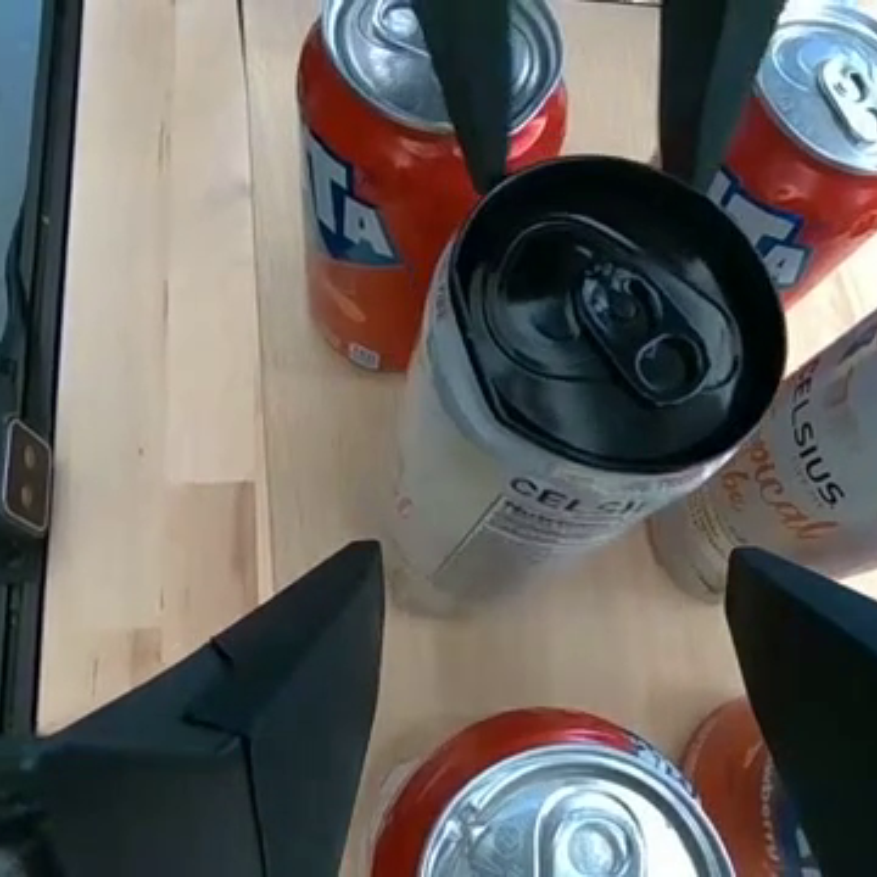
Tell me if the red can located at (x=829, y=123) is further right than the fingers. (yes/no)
Yes

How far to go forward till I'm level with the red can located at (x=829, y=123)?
Roughly 0.114 metres

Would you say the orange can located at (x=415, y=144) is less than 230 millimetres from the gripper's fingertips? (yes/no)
Yes

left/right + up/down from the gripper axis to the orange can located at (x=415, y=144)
Left: 0.029 metres and up: 0.055 metres

